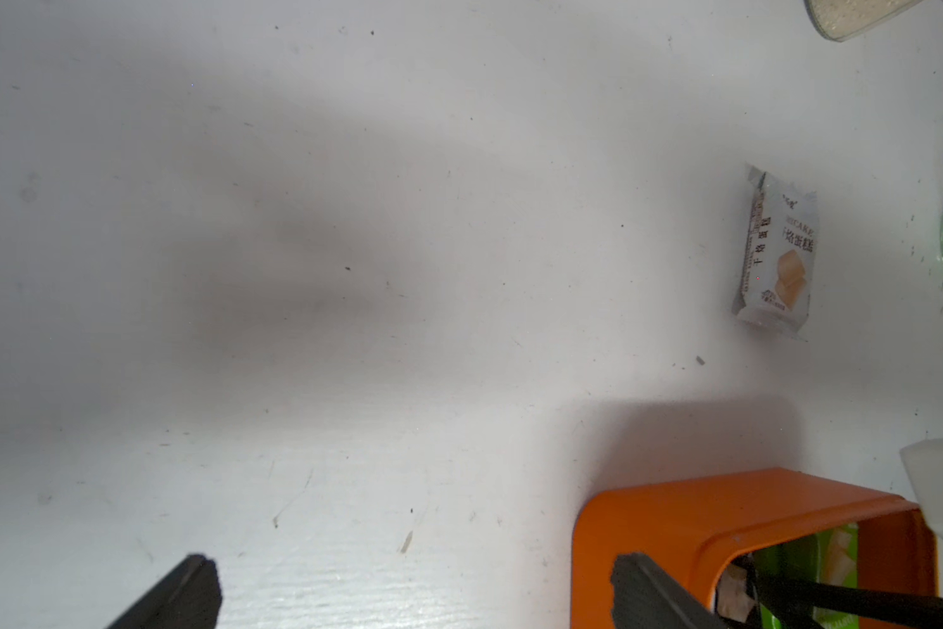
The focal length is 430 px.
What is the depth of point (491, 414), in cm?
18.3
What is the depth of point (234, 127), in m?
0.145
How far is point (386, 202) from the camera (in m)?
0.167
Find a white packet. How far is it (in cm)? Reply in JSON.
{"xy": [781, 238], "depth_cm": 24.6}
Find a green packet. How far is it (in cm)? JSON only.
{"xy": [819, 557], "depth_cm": 22.1}
